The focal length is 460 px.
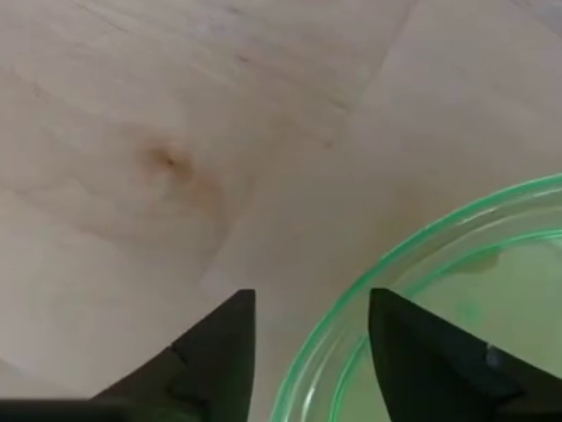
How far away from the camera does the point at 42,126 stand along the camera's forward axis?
0.355 ft

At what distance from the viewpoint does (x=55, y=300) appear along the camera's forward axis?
121 mm

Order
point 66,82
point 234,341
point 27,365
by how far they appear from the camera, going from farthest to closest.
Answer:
1. point 27,365
2. point 66,82
3. point 234,341

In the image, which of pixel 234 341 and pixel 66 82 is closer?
pixel 234 341

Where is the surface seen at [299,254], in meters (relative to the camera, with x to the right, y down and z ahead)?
(0.005, 0.011, 0.116)

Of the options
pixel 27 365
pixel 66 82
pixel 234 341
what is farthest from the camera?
pixel 27 365

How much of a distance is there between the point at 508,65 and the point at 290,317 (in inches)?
3.16

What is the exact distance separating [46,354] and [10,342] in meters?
0.011

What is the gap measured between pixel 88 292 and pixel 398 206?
8.5 centimetres

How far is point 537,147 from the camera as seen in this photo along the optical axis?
0.356 ft

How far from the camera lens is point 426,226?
0.114 metres

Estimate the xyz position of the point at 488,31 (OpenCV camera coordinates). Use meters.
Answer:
(0.046, -0.040, 0.102)

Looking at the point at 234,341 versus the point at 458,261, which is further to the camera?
the point at 458,261

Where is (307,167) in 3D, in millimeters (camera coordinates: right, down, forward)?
(6, -10, 110)

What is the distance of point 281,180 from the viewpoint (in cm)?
11.1

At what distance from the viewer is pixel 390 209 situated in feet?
0.370

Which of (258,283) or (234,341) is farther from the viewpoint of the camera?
(258,283)

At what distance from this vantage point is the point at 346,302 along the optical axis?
0.120 meters

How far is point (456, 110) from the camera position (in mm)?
106

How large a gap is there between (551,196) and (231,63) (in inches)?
3.28

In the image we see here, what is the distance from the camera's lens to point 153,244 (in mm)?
116

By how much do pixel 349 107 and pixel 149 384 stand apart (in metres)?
0.075

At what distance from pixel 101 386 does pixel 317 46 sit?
0.360ft
